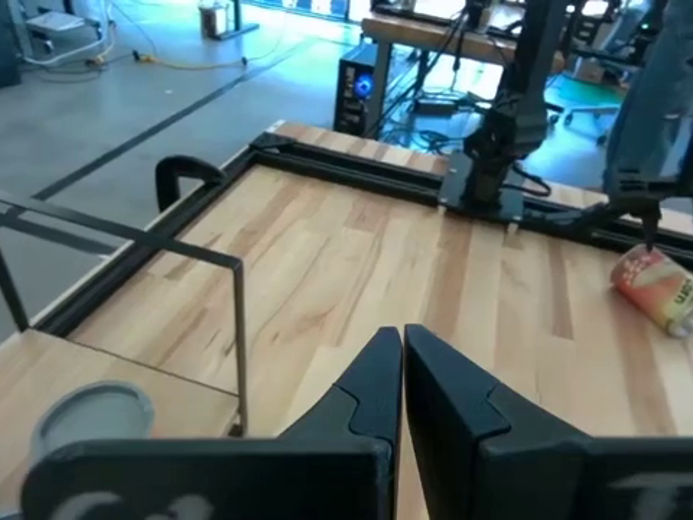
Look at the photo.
depth of the surface at (368, 44)
1. 305.7 cm
2. 188.8 cm
3. 494.9 cm
4. 116.6 cm
Answer: 1
Compute the norm of the vector from the surface at (315, 96) to the surface at (368, 44).
1. 125.3 cm
2. 64.9 cm
Answer: 2
Is the surface at (342, 123) nearer the camera than the surface at (241, 305), or is it the reverse?
1. the surface at (342, 123)
2. the surface at (241, 305)
Answer: 2
Distance of the surface at (533, 426) from the lens?
1. 3.3 cm
2. 6.0 cm
Answer: 2
distance camera the surface at (315, 96)
1. 91.4 cm
2. 355.4 cm
3. 180.2 cm
Answer: 2
